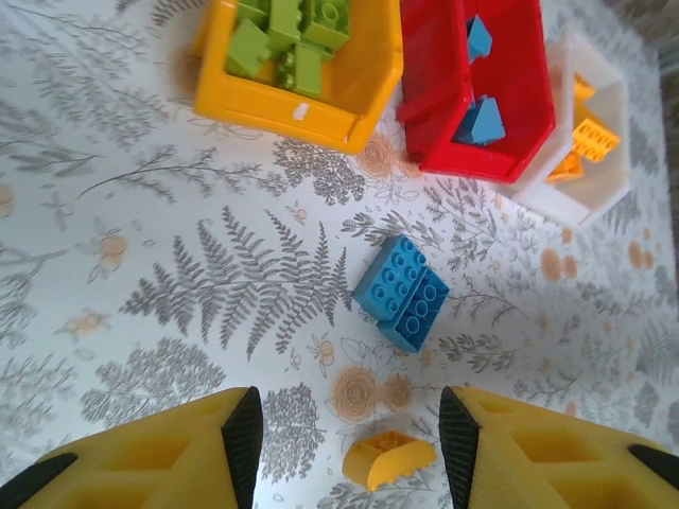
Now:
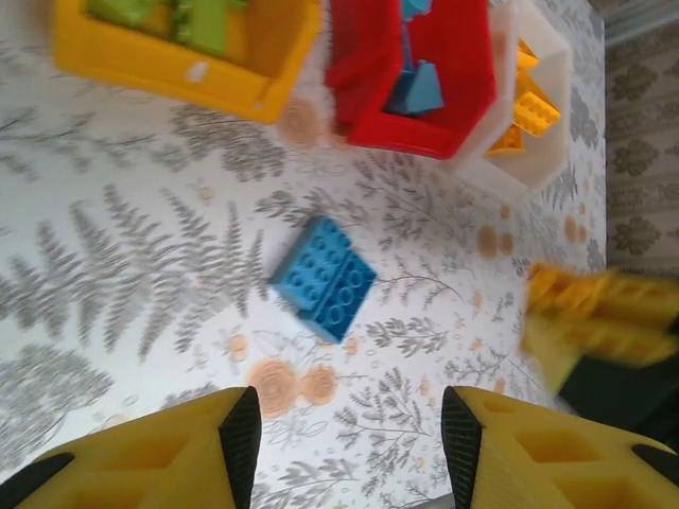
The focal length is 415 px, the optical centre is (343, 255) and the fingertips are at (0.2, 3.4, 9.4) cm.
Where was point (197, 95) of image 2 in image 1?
[301, 131]
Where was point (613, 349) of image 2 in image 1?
out of view
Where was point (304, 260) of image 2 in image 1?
[385, 274]
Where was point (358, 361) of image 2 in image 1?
[431, 373]
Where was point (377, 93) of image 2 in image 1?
[447, 126]
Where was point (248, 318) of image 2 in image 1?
[335, 326]
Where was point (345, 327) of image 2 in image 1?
[422, 337]
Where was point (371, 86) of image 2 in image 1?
[441, 120]
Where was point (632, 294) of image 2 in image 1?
out of view
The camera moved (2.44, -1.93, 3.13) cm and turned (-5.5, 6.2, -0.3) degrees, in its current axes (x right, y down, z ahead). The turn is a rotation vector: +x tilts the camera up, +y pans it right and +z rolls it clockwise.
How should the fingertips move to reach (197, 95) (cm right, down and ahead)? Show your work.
In image 1: (301, 131)
Lens distortion: small
Without the rotation = (301, 131) rotated by (5.5, -6.2, 0.3) degrees = (253, 83)
Parallax in x = 253 - 197 = 56 px
Pixels from centre = 253 - 343 = -90 px
Depth = (focal length × move right - pixels from centre × move ahead) / parallax = (415 × 2.44 - (-90) × 3.13) / 56 = (1012.6 - (-281.7)) / 56 = 1294.3 / 56 = 23.1 cm
Right of the camera = (x - centre x) × depth / focal length = (197 - 343) × 23.1 / 415 = -8.1 cm
Down from the camera = (y - centre y) × depth / focal length = (95 - 255) × 23.1 / 415 = -8.9 cm
Offset = (right, down, depth) - fingertips = (-8.1, -8.9, 23.1) - (0.2, 3.4, 9.4) = (-8.3, -12.3, 13.7) cm
Between the fingers? no
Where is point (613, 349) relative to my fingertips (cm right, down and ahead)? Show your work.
In image 1: out of view, so can't triangulate
Depth by eye ≈ 17.5 cm
Right of the camera ≈ 11.6 cm
Down from the camera ≈ 4.0 cm
Offset = (right, down, depth) - fingertips = (11.6, 4.0, 17.5) - (0.2, 3.4, 9.4) = (11.4, 0.6, 8.1) cm
Between the fingers? no
